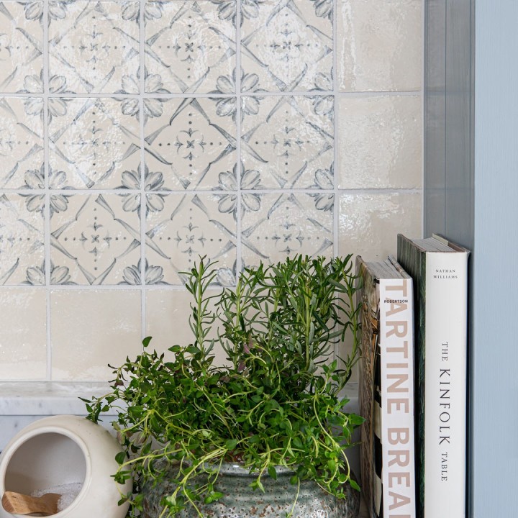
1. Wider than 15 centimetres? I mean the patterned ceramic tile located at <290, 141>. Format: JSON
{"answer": false}
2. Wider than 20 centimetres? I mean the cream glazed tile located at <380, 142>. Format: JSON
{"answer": false}
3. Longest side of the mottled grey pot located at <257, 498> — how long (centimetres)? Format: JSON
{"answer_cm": 18.1}
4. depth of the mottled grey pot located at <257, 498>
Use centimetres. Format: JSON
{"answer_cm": 75.1}
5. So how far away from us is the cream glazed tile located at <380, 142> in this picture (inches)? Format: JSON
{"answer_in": 37.6}
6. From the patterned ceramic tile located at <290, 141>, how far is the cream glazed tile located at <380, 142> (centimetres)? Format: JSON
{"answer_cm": 9.6}
